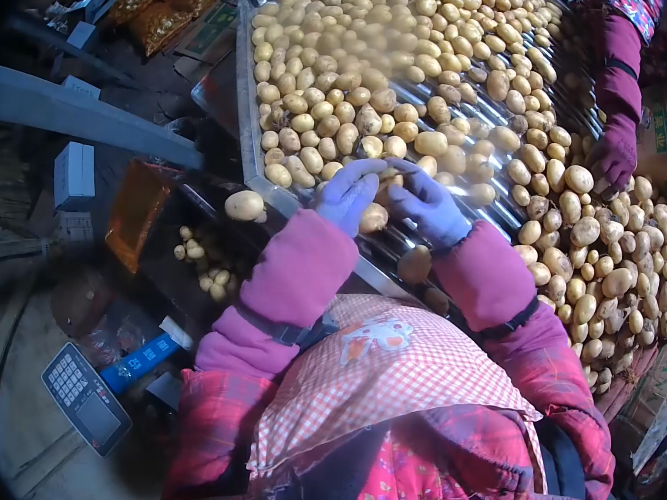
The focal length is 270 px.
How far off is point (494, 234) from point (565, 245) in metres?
0.266

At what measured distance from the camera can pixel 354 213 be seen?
271 mm

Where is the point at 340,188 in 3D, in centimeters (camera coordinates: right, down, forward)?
(0.7, -6.6, 28.4)

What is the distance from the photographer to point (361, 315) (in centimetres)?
35.8

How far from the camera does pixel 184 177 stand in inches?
44.92

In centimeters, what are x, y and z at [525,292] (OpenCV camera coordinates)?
(22.4, 4.9, 25.1)

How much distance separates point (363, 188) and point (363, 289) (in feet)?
0.576

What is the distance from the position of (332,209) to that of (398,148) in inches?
7.50

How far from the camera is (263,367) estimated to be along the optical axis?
25.9cm

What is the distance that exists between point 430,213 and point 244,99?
1.177ft

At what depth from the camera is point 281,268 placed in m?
0.251

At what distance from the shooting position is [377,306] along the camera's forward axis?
1.184 ft

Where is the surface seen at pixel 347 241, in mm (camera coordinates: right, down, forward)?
(14, -9, 276)

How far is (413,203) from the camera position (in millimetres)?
290

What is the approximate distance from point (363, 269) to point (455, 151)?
0.239 meters

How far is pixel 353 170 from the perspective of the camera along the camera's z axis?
0.295 metres

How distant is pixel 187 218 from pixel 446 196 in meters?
0.686

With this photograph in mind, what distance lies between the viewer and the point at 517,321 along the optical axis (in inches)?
10.21
